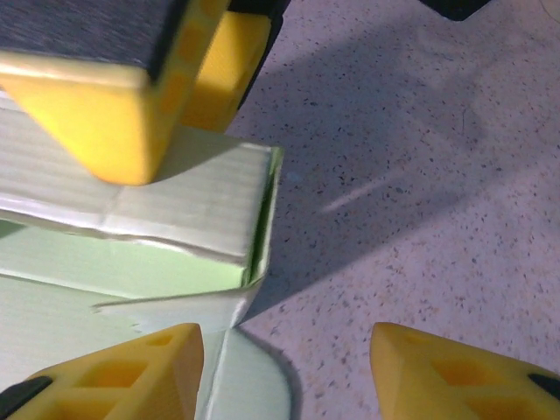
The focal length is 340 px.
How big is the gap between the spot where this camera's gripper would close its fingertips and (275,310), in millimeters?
89

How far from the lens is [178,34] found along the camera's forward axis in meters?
0.066

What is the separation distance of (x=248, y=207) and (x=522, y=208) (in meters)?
0.224

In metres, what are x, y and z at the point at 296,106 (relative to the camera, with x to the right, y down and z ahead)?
(0.011, -0.076, 0.241)

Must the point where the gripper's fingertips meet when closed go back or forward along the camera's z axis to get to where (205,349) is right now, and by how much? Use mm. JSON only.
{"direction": "forward", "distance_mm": 74}

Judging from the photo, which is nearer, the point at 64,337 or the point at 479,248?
the point at 64,337

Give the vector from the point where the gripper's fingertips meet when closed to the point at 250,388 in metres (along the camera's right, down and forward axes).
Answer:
(-0.016, 0.049, 0.070)

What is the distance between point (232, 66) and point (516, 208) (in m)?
0.217

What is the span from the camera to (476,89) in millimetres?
280

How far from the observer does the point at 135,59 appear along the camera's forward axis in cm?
6.2

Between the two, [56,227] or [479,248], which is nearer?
[56,227]

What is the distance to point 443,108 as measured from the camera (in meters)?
0.264

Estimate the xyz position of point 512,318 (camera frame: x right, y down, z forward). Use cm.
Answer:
(13.6, 6.1, 19.9)

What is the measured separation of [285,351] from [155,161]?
124 millimetres

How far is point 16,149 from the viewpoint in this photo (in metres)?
0.092

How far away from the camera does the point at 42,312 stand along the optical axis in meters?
0.163

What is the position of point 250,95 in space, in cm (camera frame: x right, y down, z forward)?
(-2.1, -8.2, 24.0)

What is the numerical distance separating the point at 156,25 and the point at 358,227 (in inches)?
6.63

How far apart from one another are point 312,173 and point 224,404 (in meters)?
0.138

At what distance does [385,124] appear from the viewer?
0.811 ft

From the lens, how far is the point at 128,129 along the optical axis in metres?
0.074

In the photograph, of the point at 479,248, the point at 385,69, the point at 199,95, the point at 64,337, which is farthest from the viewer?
the point at 385,69

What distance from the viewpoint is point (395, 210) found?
0.716 ft

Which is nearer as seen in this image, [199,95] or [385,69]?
[199,95]

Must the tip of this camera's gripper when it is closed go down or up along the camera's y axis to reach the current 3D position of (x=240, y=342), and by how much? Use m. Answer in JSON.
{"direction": "down", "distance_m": 0.030}

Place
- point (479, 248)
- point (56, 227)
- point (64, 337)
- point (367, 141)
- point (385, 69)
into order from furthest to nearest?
point (385, 69) > point (367, 141) > point (479, 248) > point (64, 337) > point (56, 227)

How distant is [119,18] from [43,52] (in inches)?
0.63
